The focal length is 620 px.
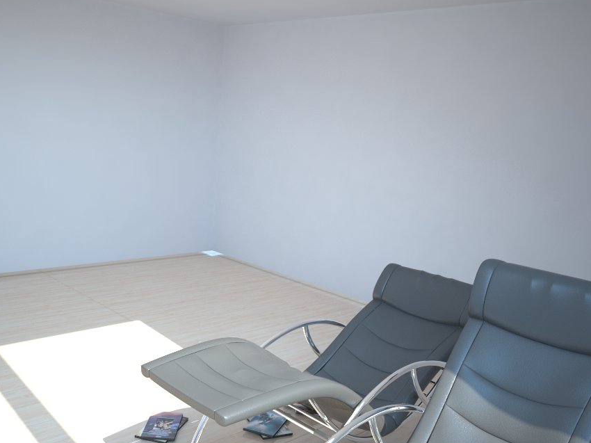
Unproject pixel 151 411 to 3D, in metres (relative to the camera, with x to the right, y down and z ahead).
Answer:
(-0.87, 1.15, 3.71)

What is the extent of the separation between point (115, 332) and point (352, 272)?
2.61m

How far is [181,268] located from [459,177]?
11.3ft

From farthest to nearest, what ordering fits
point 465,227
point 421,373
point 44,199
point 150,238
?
point 150,238 → point 44,199 → point 465,227 → point 421,373

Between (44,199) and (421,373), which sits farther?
(44,199)

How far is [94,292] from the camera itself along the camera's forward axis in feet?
20.0

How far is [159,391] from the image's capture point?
13.3ft

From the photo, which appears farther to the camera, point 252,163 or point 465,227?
point 252,163

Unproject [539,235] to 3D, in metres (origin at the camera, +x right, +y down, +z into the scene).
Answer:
(2.01, 0.12, 5.12)

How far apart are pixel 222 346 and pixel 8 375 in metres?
1.94

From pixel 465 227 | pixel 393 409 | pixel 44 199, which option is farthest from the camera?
pixel 44 199

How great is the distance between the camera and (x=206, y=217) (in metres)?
8.13

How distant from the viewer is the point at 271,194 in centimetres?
739

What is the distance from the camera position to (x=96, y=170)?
6920mm

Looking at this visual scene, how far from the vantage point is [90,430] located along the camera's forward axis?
3.47m

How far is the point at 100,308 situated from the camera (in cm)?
562

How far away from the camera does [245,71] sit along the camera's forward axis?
7611mm

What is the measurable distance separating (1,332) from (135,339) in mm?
1053

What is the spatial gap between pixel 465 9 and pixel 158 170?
394 centimetres

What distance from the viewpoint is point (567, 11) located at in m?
4.88

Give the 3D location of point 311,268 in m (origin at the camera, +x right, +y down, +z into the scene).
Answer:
(0.18, 0.53, 6.99)

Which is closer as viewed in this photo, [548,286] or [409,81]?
[548,286]

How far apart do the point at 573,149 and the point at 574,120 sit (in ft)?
0.74
